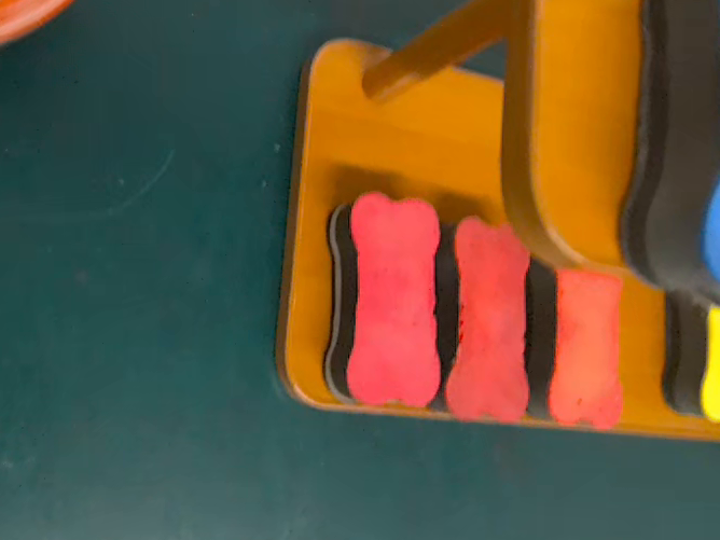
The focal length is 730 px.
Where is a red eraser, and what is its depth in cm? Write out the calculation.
Location: (385, 233)
Edges: (334, 299), (434, 299)
Span in pixels = 434 − 334 = 100 px
Actual span ≈ 3.7 cm
Depth = focal length × actual span ÷ span in pixels = 730 × 3.7 ÷ 100 = 27.0 cm
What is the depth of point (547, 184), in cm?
15.2
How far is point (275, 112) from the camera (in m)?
0.287
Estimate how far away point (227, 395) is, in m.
0.263
